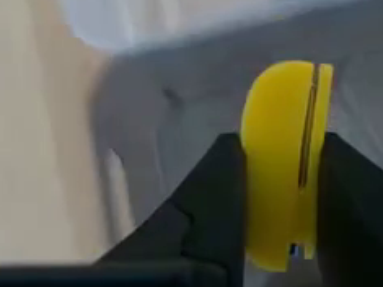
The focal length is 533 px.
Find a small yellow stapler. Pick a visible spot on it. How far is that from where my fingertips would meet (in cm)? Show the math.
Where the fingertips would meet: pixel (281, 158), depth ~ 10.9 cm
Small yellow stapler: pixel (284, 155), depth ~ 10.1 cm
Ahead = object depth - fingertip depth = 10.1 - 10.9 = -0.8 cm
Right of the fingertips ~ 0.0 cm
Down from the fingertips ~ -0.2 cm
Total distance = sqrt(ahead**2 + right**2 + down**2) = sqrt((-0.8)**2 + 0.0**2 + (-0.2)**2) = 0.8 cm
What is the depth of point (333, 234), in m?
0.085
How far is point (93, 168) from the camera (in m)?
0.314
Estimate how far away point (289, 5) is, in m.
0.249
